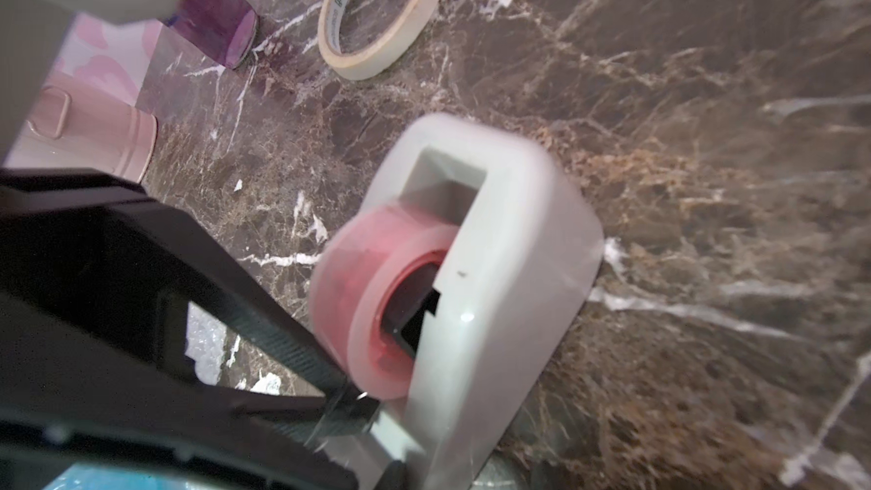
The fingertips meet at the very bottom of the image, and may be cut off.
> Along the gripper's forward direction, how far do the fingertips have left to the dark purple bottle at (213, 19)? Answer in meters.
Roughly 0.254 meters ahead of the tips.
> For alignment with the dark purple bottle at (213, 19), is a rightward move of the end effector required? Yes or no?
No.
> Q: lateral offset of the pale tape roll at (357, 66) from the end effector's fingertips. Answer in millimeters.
Around 62 millimeters left.
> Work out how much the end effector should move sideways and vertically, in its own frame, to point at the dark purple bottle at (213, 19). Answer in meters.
It's 0.201 meters left and 0.149 meters up.
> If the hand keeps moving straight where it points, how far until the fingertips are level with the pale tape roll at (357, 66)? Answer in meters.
Around 0.149 meters to go.
